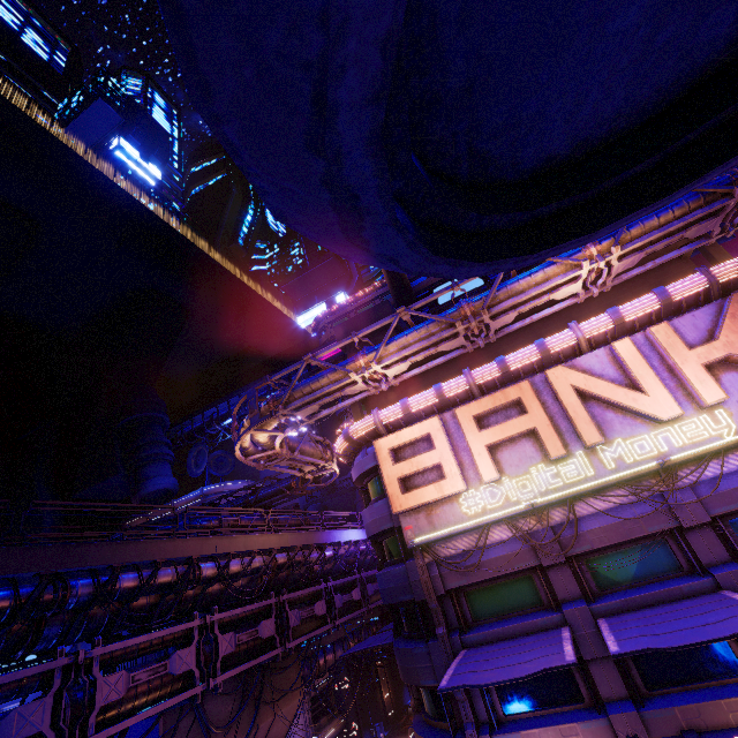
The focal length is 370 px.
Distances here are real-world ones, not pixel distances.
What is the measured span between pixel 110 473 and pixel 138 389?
13.7 m

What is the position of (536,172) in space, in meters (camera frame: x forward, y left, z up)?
(1.70, -0.77, 0.91)

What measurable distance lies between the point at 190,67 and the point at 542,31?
98 centimetres

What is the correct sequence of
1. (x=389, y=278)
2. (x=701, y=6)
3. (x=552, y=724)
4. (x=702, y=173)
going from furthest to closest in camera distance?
(x=389, y=278), (x=552, y=724), (x=702, y=173), (x=701, y=6)

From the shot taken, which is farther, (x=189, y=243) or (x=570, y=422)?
(x=189, y=243)

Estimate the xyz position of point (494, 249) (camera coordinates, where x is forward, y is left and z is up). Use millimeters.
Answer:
(1688, -572, 546)

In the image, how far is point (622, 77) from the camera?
4.41 ft

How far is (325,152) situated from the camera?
30.9 inches

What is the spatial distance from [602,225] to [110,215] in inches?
2770

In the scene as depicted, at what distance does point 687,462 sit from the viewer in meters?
13.4

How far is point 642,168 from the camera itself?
1.71 m

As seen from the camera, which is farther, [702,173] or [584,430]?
[584,430]

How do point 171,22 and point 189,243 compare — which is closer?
point 171,22

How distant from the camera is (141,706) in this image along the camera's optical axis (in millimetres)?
12922

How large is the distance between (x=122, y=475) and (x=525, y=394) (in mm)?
56447

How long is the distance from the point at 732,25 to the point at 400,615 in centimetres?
2218

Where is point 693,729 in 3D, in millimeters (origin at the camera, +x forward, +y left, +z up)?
(11422, -10048, -11154)

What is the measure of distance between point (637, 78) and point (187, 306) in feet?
255

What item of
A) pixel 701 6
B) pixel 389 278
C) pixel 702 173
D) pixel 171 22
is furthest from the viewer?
pixel 389 278

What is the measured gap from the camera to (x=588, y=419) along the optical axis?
1402 centimetres

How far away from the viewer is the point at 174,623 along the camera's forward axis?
1499 cm

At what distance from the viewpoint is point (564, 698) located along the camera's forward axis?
1343 centimetres

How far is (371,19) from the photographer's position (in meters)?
0.58
